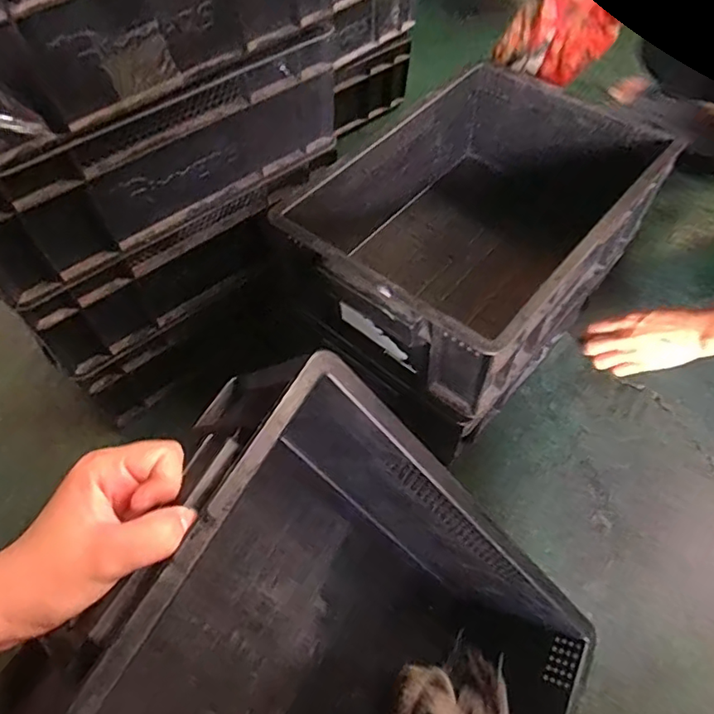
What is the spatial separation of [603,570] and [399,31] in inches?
31.80

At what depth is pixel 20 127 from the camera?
13.80 inches

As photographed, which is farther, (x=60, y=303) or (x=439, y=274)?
(x=439, y=274)

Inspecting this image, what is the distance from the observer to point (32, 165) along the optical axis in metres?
0.37

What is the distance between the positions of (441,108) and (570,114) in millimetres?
137

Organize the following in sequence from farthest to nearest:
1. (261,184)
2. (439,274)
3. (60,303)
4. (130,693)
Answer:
(439,274), (261,184), (60,303), (130,693)

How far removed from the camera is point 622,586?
52.9cm

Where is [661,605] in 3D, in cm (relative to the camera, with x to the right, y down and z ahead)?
(28.5, 23.2, 51.5)

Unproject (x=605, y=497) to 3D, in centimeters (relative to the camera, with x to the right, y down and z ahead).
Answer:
(25.8, 14.6, 57.3)

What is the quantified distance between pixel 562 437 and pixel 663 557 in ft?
0.48

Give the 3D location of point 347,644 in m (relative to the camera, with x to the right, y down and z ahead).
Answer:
(-0.008, 0.227, 0.435)

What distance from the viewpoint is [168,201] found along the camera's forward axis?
18.45 inches

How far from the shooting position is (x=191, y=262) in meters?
0.55

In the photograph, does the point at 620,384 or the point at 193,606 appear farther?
the point at 620,384

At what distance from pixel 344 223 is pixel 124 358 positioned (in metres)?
0.26

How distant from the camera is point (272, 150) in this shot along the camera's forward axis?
0.51 meters

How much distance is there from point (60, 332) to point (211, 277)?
149 mm

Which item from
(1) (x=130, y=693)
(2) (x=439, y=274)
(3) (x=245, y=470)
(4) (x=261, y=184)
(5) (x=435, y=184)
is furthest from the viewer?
(5) (x=435, y=184)

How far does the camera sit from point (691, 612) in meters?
0.51

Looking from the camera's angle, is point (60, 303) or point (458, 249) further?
point (458, 249)

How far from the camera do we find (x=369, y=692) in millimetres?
445

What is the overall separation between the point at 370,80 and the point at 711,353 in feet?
2.10

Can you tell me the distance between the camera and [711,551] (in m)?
0.54
